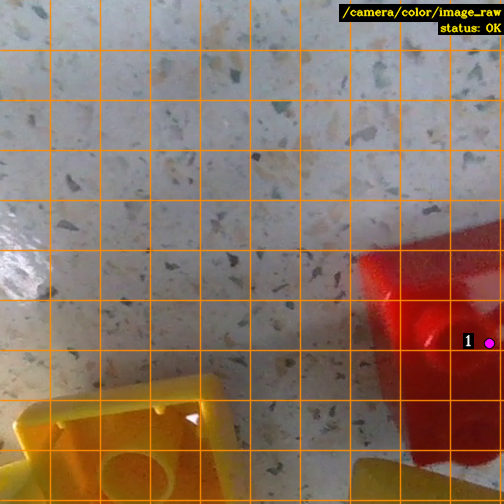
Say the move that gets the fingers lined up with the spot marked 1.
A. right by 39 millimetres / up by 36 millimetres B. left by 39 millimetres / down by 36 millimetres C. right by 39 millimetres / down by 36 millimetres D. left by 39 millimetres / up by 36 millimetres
A
